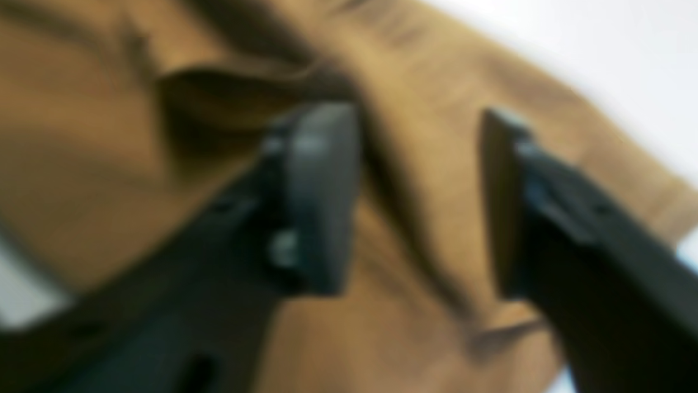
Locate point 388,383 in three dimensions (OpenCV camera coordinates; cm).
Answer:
(1.7, 7.5, 18.5)

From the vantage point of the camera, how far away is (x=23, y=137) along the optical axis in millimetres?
201

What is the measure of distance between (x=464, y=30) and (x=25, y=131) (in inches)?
7.58

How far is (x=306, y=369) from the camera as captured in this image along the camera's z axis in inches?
7.22

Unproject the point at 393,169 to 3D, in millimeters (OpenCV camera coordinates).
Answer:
(19, -11, 189)

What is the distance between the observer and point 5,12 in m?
0.209

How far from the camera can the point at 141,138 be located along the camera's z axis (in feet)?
0.626

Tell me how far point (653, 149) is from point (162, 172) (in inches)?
8.60

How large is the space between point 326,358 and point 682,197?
0.586ft

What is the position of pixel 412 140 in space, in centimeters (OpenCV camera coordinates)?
(2.8, -2.4, 19.3)

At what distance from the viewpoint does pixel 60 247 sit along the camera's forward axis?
196 mm

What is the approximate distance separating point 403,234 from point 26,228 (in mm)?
149

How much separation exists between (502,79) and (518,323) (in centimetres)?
11.1

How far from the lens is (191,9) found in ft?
0.680

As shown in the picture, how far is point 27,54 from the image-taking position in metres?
0.208

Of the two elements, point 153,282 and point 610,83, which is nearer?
point 153,282

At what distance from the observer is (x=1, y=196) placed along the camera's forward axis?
200 millimetres

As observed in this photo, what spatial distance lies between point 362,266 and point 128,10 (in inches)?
5.84

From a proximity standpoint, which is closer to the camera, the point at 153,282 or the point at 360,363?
the point at 153,282

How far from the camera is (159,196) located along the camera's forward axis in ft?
0.609
